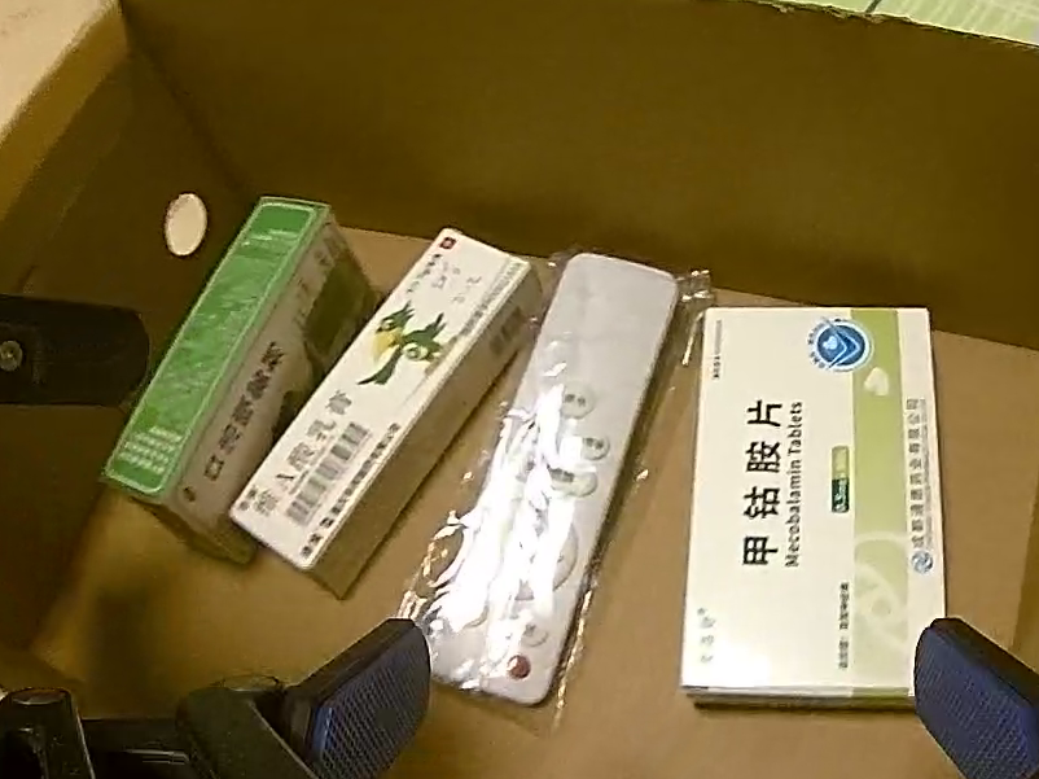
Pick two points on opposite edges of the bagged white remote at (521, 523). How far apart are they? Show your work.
Actual size ≈ 14.6 cm
Opposite edges: (467, 687), (610, 258)
Size in pixels = √((610 − 467)² + (687 − 258)²) = 452 px
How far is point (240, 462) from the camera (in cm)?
29.4
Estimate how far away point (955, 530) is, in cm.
28.5
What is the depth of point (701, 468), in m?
0.279
